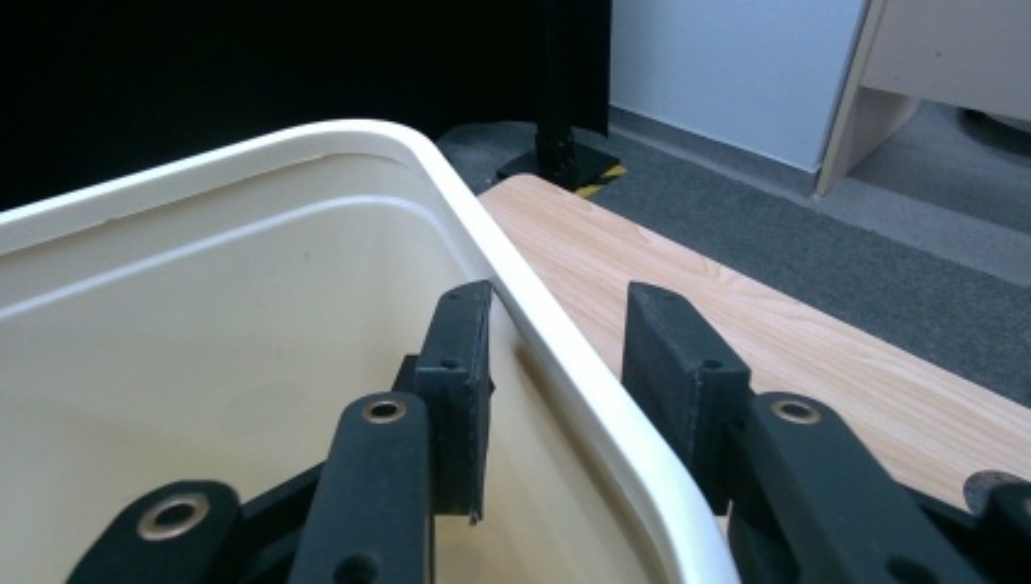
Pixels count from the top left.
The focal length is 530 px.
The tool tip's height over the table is 10.6 in.
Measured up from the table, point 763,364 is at 0.0 in.
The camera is 13.8 in above the table.
